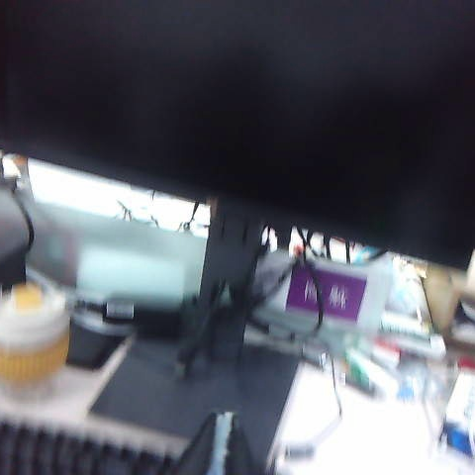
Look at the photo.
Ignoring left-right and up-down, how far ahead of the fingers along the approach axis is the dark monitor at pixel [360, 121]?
Looks like 35.9 centimeters.
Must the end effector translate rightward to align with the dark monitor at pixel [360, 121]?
Yes
